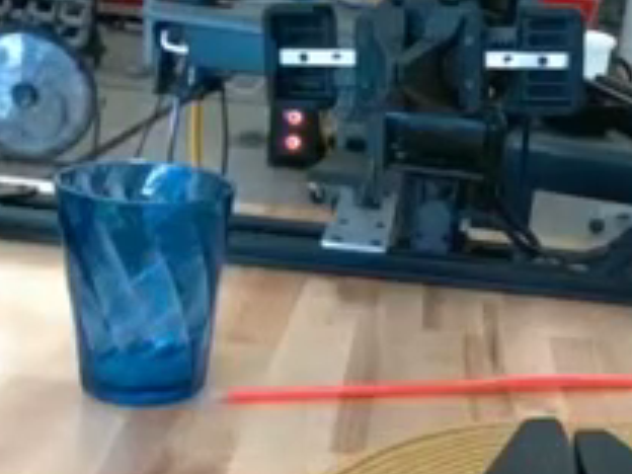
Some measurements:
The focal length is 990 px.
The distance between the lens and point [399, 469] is 14.7 inches.
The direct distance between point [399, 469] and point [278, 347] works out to 4.2 inches.
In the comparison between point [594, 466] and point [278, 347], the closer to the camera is point [594, 466].
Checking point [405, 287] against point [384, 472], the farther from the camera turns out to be point [405, 287].
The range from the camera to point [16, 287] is 19.8 inches.
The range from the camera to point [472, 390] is 17.0 inches.
